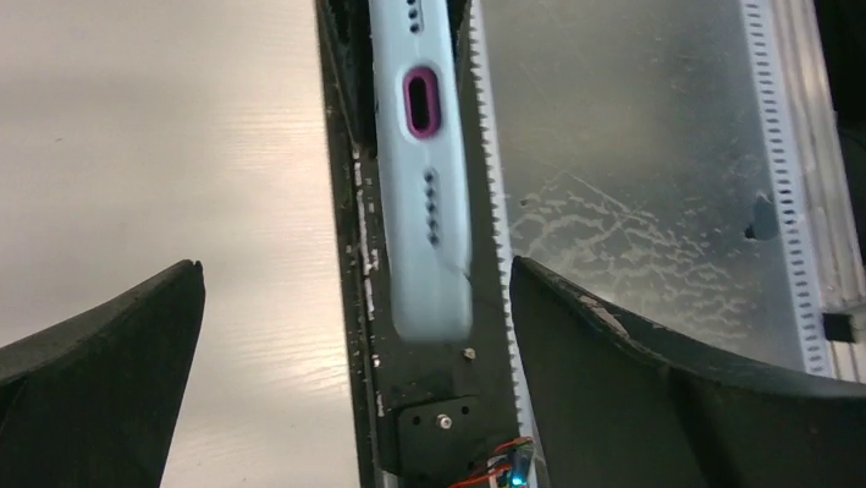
Give the lateral move that would center the gripper on the phone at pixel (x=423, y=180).
Answer: 0.011 m right
